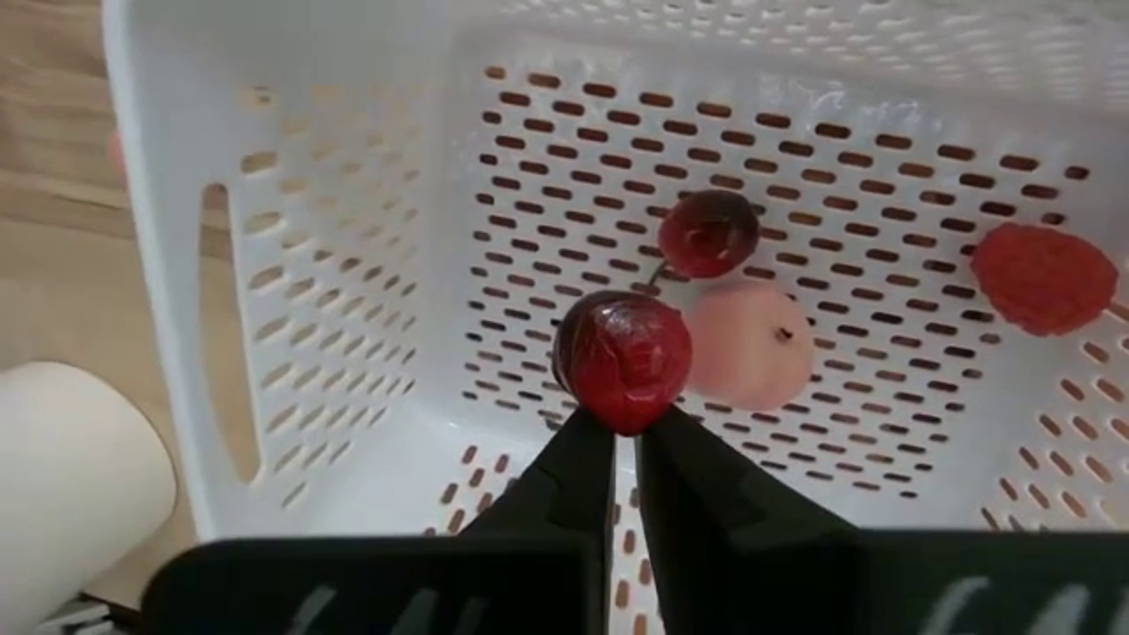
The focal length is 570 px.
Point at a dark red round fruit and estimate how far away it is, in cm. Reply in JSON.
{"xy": [711, 226], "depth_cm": 13.8}
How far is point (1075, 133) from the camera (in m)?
0.128
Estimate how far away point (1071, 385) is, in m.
0.141
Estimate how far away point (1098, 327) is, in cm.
13.6
